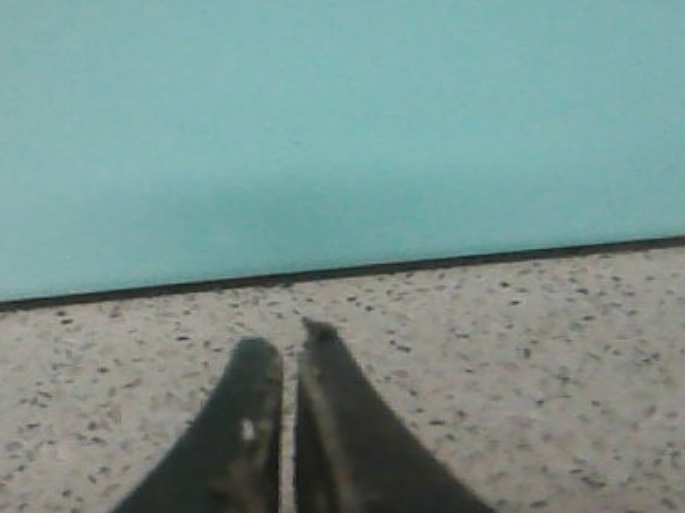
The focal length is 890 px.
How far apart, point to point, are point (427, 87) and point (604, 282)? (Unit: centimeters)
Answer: 6.9 cm.
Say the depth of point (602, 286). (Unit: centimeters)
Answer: 20.7 cm.
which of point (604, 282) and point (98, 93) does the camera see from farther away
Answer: Point (604, 282).
